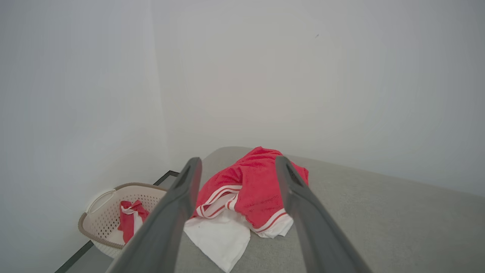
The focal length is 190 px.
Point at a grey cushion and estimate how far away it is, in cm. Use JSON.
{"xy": [411, 223], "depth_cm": 32.9}
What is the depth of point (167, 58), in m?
0.723
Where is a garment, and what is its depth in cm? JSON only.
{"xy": [240, 201], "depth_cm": 28.0}
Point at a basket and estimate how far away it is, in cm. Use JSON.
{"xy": [98, 224], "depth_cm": 60.3}
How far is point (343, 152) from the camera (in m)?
0.663
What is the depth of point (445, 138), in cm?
56.4
